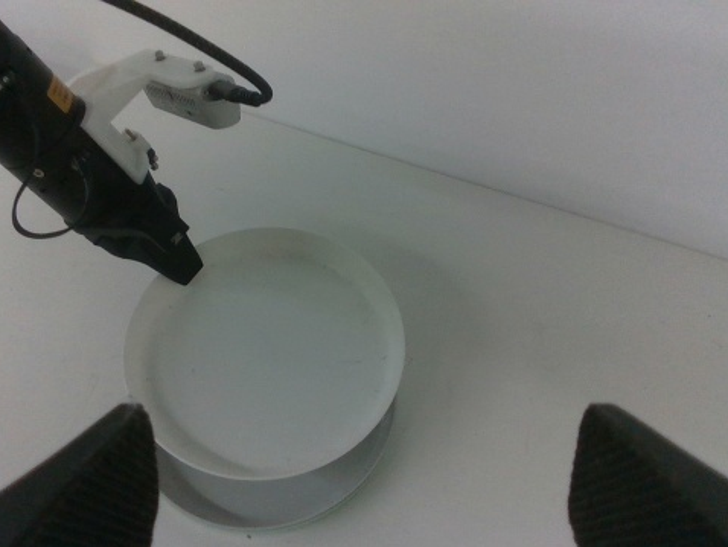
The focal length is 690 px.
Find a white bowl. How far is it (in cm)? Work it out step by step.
Pixel: (268, 351)
Endpoints: (225, 234), (318, 516)
Span in pixels = √((318 − 225)² + (516 − 234)²) = 297 px
True span ≈ 21.6 cm
Depth = focal length × true span ÷ span in pixels = 690 × 21.6 ÷ 297 = 50.2 cm
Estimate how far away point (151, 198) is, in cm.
42.4
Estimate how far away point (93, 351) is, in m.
0.56
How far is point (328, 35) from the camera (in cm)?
64.1
